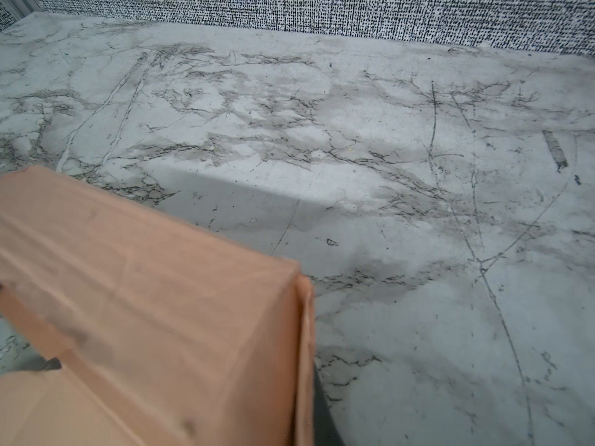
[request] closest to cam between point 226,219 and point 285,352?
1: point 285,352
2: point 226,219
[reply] 1
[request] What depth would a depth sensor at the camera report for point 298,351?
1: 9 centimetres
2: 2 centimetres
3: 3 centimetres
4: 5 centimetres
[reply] 1
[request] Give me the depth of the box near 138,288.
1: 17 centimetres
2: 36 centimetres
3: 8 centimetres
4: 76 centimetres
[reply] 3
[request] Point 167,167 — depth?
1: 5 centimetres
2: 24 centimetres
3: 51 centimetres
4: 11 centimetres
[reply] 2
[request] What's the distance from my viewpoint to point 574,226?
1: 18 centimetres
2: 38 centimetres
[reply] 1
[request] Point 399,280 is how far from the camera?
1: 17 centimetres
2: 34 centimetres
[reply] 1
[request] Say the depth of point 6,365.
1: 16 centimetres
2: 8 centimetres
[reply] 1
